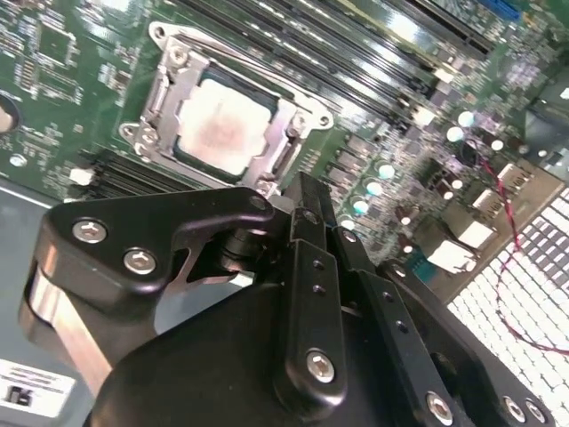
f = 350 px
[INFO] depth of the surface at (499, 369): 0.088m
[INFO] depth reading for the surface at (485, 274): 0.200m
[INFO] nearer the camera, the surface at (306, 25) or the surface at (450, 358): The surface at (450, 358)
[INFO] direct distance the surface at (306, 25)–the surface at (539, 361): 0.190m
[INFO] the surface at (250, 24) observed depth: 0.171m
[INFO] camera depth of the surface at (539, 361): 0.156m
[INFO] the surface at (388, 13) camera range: 0.170m
